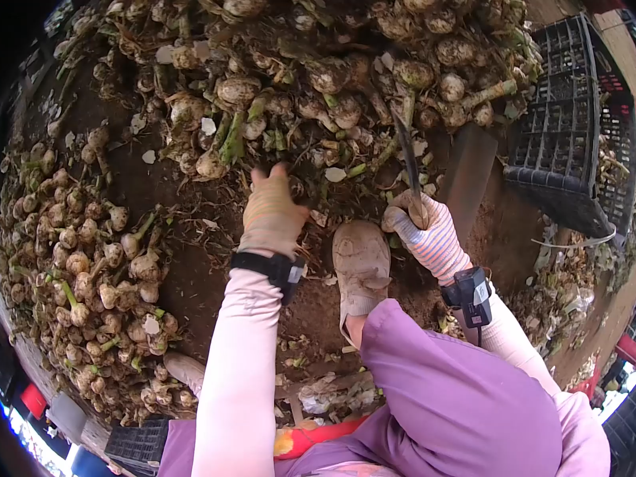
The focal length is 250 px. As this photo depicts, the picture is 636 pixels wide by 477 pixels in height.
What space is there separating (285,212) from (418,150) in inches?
9.37

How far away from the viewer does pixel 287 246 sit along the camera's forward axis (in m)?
0.275

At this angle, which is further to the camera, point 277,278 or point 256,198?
point 256,198

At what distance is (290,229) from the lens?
0.938 ft

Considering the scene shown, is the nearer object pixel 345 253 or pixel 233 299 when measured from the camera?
pixel 233 299

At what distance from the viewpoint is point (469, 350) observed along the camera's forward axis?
18.0cm

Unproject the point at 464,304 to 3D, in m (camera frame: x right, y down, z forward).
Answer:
(0.158, 0.071, 0.223)

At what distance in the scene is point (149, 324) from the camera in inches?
14.52

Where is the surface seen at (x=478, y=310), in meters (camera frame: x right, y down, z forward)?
(0.172, 0.078, 0.214)

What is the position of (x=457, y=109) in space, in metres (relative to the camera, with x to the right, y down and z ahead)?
(0.211, -0.206, 0.295)

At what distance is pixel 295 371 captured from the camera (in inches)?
20.12

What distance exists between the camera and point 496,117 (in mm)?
338

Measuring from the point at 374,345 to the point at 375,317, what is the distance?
38mm

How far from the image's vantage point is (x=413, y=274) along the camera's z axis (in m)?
0.439

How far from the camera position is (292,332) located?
0.470 m

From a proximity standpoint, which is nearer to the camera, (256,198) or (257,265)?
(257,265)

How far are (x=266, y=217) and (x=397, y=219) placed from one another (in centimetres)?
15.3

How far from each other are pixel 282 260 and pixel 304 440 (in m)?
0.348

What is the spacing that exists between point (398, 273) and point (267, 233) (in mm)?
273

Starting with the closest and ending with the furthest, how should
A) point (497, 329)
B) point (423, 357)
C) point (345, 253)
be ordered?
point (423, 357) < point (497, 329) < point (345, 253)

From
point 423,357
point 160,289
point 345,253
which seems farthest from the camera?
point 160,289

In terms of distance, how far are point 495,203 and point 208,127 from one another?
0.532 m

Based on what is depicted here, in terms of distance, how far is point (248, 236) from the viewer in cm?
28.0
